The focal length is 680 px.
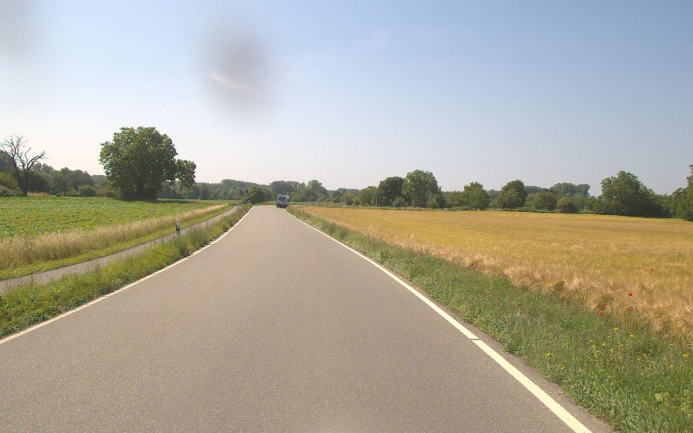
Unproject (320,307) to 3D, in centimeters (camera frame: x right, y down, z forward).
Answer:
(-41, 140, 1092)

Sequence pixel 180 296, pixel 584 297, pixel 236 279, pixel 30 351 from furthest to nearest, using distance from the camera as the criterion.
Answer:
pixel 236 279
pixel 180 296
pixel 584 297
pixel 30 351

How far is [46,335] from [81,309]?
7.62ft

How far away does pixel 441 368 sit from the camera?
266 inches

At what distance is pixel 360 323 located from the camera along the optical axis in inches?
369

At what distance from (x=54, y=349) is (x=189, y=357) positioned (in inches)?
68.3

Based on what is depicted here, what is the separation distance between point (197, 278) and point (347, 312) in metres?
6.36

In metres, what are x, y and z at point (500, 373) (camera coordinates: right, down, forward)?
(1.49, 1.45, 6.56)

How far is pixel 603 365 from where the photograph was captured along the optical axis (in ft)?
19.5

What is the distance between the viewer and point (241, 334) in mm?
8544

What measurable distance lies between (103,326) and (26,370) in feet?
8.20

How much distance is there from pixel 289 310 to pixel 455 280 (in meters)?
3.97

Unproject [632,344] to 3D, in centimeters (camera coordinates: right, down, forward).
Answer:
(305, 131, 721)

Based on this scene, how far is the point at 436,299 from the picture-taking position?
11.9 meters

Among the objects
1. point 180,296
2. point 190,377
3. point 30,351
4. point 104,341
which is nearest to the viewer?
point 190,377

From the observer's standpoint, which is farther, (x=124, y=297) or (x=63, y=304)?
(x=124, y=297)

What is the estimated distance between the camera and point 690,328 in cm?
774

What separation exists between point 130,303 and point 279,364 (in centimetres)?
572

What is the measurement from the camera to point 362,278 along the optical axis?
1584 centimetres

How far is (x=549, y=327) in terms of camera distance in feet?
27.1

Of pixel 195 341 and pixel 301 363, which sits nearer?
pixel 301 363

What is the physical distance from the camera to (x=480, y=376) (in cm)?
642
